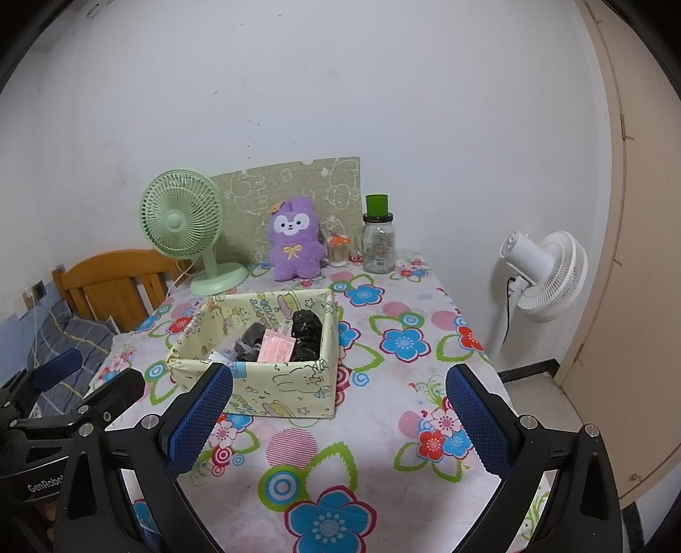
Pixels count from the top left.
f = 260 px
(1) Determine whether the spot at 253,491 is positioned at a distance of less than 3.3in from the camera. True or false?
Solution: False.
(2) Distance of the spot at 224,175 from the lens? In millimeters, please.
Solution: Measured from the camera, the spot at 224,175 is 648mm away.
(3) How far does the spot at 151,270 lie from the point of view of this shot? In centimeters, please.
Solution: From the lens, the spot at 151,270 is about 74.1cm away.
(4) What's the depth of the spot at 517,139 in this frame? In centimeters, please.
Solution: The range from the camera to the spot at 517,139 is 57.1cm.
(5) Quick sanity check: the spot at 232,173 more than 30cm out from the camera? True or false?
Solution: True.
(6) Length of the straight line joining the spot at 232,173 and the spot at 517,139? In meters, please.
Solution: Taking depth into account, the spot at 232,173 and the spot at 517,139 are 0.875m apart.
